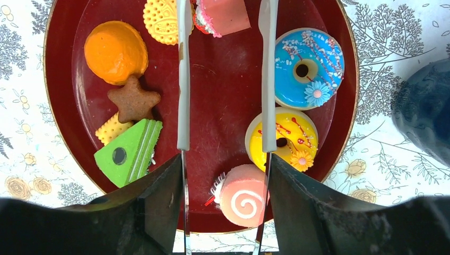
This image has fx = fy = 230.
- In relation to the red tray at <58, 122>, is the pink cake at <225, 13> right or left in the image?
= right
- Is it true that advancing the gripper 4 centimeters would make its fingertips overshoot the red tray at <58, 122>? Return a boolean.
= false
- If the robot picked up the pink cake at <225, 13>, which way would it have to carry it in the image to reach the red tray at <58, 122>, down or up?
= down
